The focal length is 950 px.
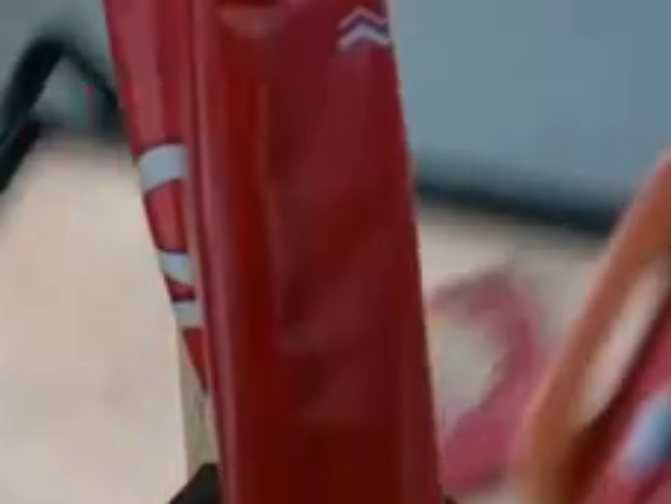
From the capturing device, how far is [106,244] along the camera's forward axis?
2.054 ft

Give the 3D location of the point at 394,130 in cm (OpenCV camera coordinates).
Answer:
(0.4, -0.9, 7.4)

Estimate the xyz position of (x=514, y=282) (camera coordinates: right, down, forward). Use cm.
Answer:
(8.1, 1.5, 46.0)

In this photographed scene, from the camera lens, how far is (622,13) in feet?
5.586

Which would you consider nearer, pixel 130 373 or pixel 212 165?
pixel 212 165

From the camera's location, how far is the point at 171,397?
531 millimetres

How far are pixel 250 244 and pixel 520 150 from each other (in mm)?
1605

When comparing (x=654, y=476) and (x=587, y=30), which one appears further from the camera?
(x=587, y=30)

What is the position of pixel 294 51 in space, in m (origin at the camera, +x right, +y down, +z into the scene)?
(-0.003, -0.015, 0.072)

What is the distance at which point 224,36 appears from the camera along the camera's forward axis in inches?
2.81

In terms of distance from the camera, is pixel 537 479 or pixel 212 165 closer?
pixel 212 165

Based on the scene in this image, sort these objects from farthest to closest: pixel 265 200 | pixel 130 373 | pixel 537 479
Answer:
pixel 130 373 → pixel 537 479 → pixel 265 200

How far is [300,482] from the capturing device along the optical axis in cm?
7.0

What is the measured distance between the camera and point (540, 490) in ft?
0.987

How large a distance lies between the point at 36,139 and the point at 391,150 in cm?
69.7

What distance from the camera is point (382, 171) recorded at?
7.3 centimetres

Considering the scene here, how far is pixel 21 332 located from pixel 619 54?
1.287 metres

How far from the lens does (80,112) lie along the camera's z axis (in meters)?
0.700

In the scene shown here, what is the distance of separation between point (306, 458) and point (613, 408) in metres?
0.272

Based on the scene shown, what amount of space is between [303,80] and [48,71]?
27.65 inches

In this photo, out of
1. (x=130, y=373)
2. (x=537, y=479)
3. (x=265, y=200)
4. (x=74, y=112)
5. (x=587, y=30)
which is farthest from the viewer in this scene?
(x=587, y=30)

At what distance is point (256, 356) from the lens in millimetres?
71

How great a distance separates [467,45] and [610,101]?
0.322m
